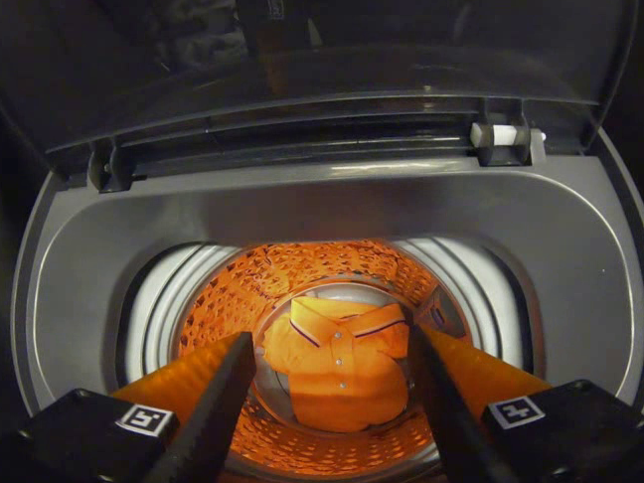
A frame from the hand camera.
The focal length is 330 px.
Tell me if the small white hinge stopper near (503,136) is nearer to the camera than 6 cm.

Nope

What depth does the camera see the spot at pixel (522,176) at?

Approximately 12.9 cm

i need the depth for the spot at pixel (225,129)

Approximately 15.4 cm

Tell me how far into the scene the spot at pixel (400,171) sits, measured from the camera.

Approximately 14.0 cm

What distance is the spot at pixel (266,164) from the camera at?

Approximately 15.8 cm

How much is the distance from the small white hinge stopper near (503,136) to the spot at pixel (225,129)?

Approximately 13.9 cm

